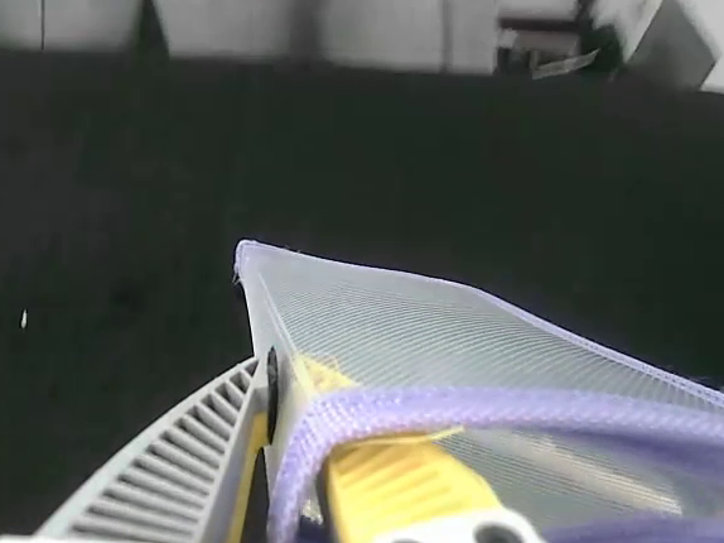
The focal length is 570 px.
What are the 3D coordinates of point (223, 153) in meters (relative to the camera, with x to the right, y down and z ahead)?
(-0.105, -0.090, 0.432)

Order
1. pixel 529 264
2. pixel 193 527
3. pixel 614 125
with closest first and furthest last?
pixel 193 527
pixel 529 264
pixel 614 125

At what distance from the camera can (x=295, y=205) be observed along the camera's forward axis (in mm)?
405

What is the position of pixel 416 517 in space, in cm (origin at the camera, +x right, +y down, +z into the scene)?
(0.8, 3.5, 8.2)

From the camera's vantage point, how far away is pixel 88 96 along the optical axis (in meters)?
0.463

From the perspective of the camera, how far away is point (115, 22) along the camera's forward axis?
19.66 inches

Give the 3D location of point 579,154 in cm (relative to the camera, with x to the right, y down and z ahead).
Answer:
(16.7, -9.0, 45.0)

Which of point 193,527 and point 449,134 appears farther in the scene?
point 449,134

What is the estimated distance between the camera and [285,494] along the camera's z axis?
0.320 feet

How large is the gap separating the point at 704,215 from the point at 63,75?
0.514 m

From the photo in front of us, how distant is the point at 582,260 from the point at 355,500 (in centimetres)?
33.7

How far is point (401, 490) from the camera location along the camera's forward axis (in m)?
0.088

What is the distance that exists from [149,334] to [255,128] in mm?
195

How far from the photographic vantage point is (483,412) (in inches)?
4.05

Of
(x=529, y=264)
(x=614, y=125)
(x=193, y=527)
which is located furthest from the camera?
(x=614, y=125)

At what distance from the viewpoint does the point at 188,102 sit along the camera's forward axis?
1.530ft

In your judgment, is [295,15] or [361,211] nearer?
[361,211]

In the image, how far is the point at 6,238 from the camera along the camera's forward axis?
1.211 feet

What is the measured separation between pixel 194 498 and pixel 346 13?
1.718 ft

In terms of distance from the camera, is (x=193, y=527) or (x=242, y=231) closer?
(x=193, y=527)

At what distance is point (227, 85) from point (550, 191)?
0.910 feet

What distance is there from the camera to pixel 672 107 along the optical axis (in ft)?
1.606

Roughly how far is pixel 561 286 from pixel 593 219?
0.068 meters
